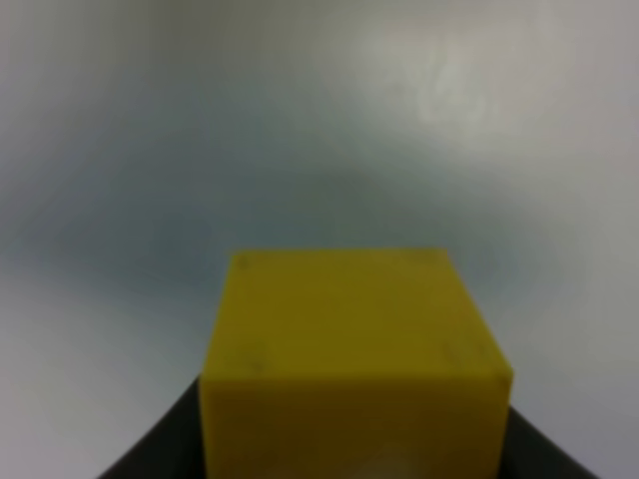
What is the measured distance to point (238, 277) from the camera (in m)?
0.105

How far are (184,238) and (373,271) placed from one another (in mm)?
70

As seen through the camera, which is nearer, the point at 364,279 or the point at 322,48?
the point at 364,279

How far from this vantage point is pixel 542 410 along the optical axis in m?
0.183

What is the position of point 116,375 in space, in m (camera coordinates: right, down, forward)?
(-0.060, 0.038, 0.176)

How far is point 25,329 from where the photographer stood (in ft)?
0.560

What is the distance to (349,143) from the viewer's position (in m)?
0.155

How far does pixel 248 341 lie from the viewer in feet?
0.282

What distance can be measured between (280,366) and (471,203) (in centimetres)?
9.5

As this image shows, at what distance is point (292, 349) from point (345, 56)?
88mm

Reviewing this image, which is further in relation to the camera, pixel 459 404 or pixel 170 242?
pixel 170 242

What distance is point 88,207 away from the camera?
0.523 feet

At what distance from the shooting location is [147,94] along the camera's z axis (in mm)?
150

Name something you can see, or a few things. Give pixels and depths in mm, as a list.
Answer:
- yellow cube (355, 359): 85 mm

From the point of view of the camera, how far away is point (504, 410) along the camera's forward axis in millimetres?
87

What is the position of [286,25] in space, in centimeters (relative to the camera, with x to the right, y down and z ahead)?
(-0.9, -5.2, 14.5)

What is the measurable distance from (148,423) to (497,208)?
12.0 centimetres

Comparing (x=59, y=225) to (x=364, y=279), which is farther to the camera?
(x=59, y=225)
